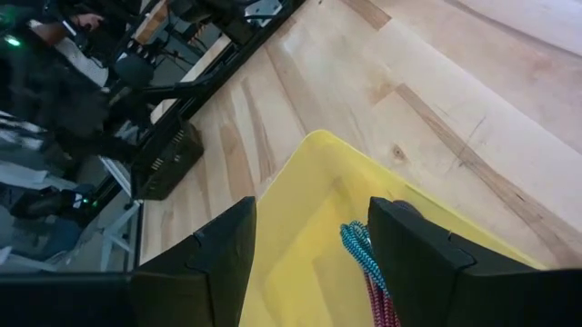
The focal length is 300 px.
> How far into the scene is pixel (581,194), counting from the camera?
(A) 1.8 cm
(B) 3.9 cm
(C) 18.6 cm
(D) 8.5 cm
(C) 18.6 cm
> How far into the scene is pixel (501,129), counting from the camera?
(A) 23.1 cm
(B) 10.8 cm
(A) 23.1 cm
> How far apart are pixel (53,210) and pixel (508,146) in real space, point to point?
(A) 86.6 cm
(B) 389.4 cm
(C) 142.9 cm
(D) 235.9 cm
(A) 86.6 cm
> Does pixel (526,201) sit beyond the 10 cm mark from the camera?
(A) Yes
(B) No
(A) Yes
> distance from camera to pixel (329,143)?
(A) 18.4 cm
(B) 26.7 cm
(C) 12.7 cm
(B) 26.7 cm
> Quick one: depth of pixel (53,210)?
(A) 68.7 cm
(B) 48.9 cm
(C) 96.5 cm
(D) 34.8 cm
(A) 68.7 cm
